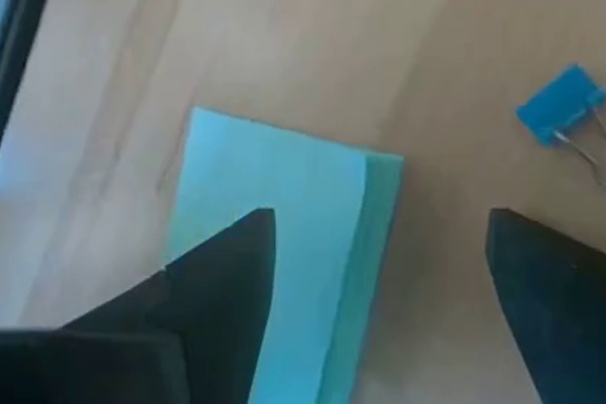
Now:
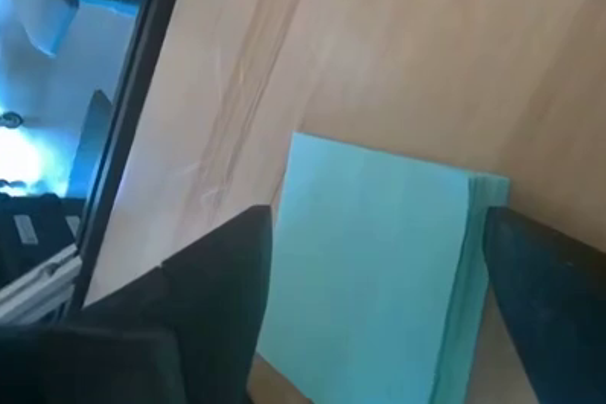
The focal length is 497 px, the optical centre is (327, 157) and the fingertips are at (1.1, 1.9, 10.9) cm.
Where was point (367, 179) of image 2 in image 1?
[269, 157]
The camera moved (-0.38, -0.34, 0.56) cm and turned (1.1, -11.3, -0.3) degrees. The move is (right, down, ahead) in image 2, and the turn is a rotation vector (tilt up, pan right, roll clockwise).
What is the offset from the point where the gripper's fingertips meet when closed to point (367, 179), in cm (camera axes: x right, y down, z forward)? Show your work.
Same point in image 1: (269, 157)
Lens distortion: small
With the camera's turn undone = (269, 157) rotated by (-1.1, 11.3, 0.3) degrees = (367, 167)
Shift in y = 167 - 179 = -12 px
Pixels from centre = 167 - 157 = 10 px
Depth = (focal length · move down - pixels from centre · move ahead) / shift = (497 · (-0.34) - 10 · 0.56) / (-12) = (-168.98 - 5.6) / (-12) = -174.58 / (-12) = 14.5 cm
Right of the camera = (x - centre x) · depth / focal length = (367 - 327) · 14.5 / 497 = 1.2 cm
Down from the camera = (y - centre y) · depth / focal length = (179 - 157) · 14.5 / 497 = 0.6 cm
From the fingertips = (right, down, depth) - fingertips = (1.2, 0.6, 14.5) - (1.1, 1.9, 10.9) = (0.1, -1.3, 3.6) cm
Is that point where the fingertips would close? no
